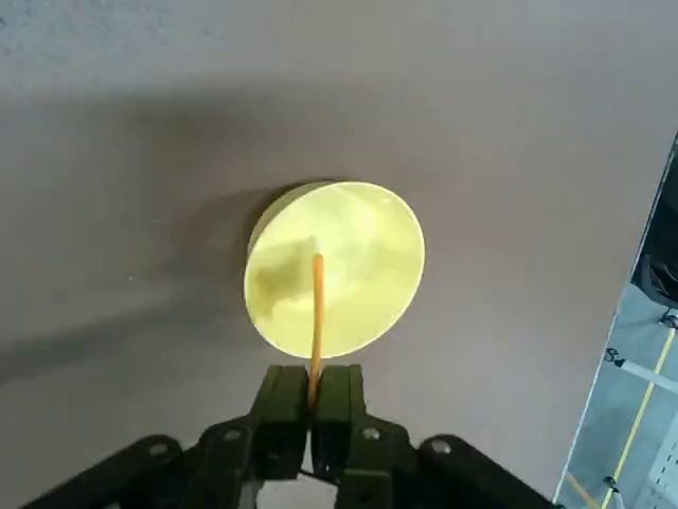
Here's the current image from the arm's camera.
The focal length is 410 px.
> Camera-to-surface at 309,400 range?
12.3 centimeters
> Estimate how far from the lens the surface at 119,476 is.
8.4 centimeters
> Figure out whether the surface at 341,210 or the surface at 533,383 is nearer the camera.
the surface at 341,210
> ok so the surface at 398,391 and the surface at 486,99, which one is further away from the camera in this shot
the surface at 398,391
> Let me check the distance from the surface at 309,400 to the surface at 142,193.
16.5 centimeters
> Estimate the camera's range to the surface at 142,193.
22.7 centimeters
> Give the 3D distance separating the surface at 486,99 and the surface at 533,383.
34.6 centimeters
